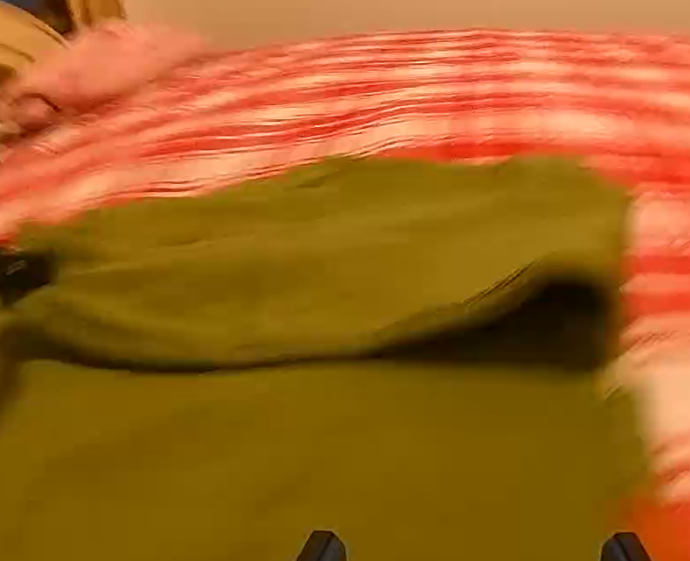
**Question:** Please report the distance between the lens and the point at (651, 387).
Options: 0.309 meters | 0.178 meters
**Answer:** 0.178 meters

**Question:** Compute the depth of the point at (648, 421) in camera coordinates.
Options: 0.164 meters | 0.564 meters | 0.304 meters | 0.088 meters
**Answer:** 0.164 meters

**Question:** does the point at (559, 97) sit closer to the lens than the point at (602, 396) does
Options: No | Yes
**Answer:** No

